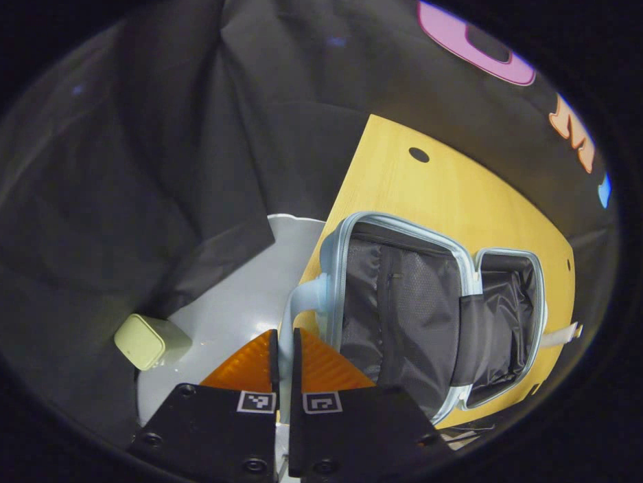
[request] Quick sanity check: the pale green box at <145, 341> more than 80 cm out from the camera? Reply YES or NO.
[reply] NO.
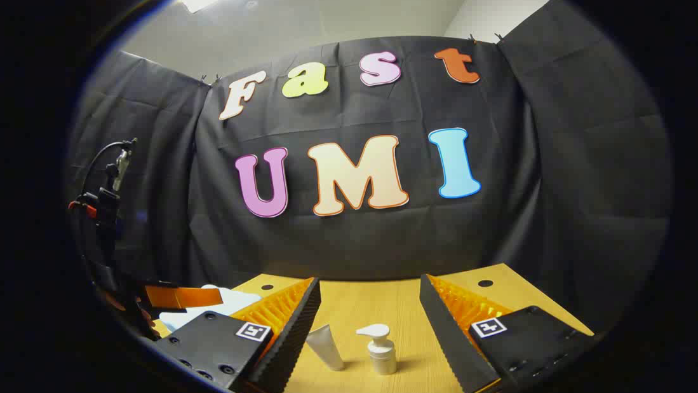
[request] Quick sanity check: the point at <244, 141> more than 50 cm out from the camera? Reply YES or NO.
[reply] YES.
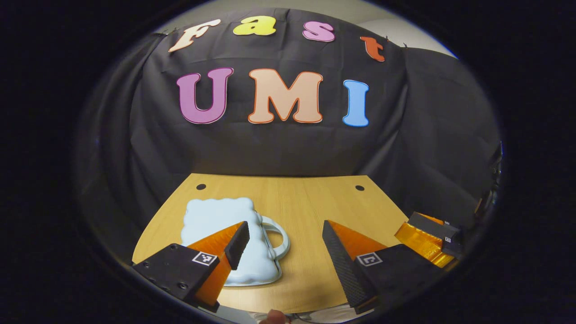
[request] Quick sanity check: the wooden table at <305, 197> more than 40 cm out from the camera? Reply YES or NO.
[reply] YES.
